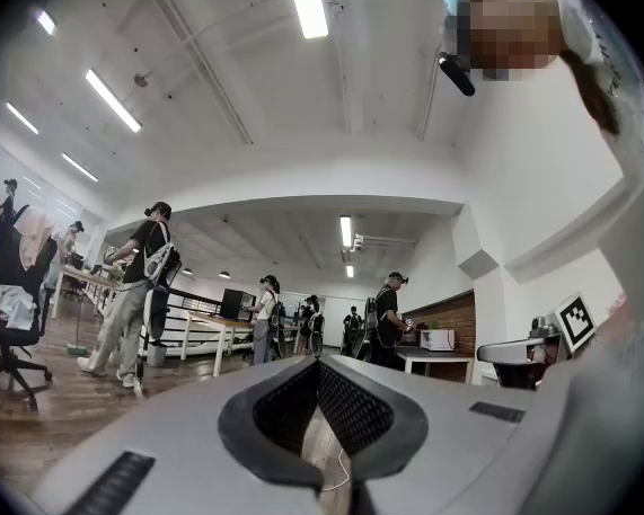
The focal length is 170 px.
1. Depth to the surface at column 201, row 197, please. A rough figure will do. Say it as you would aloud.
two hundred thirteen centimetres
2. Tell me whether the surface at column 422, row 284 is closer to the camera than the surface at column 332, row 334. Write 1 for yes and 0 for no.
1
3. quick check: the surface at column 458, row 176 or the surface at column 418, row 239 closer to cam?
the surface at column 458, row 176
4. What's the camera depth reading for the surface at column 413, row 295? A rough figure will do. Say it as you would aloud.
three hundred forty-two centimetres
